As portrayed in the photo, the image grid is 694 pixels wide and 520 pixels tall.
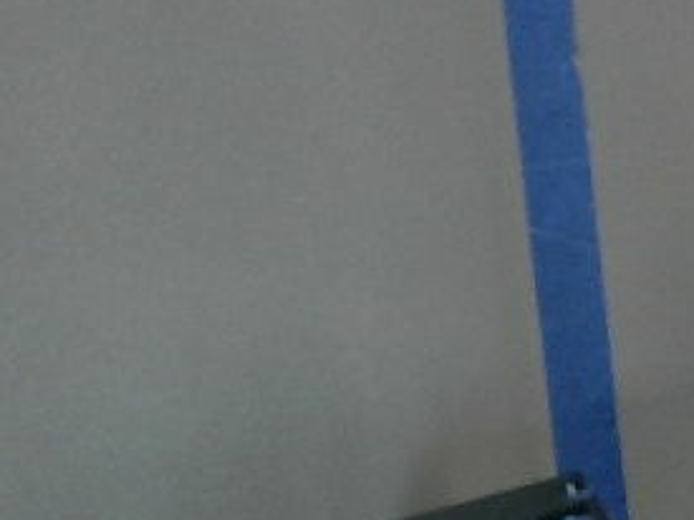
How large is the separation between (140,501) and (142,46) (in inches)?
2.73

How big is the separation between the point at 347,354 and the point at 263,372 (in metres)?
0.013

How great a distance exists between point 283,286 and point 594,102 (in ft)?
0.175

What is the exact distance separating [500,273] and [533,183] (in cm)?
1.4

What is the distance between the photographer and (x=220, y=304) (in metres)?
0.180

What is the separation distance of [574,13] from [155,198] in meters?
0.068

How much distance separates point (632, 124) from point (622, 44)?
0.038 feet

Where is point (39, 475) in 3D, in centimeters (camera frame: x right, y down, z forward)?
(-4.8, 3.4, 18.6)

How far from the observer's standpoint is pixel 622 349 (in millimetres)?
171

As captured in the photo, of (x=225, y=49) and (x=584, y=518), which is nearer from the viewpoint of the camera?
(x=584, y=518)

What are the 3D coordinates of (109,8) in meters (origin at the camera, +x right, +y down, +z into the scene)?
(-0.035, -0.037, 0.181)

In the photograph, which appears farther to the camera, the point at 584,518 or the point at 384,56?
the point at 384,56

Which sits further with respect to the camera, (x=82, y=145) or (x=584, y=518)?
(x=82, y=145)

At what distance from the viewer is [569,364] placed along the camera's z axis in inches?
6.80

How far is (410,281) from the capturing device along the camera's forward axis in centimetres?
17.6

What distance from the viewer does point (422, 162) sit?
6.88 inches

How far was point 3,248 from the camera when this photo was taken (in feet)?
0.607

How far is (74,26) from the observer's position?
0.597ft

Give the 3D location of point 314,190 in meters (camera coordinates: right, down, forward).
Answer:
(-0.005, -0.010, 0.177)

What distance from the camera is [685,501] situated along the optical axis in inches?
6.73

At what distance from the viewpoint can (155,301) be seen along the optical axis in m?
0.182
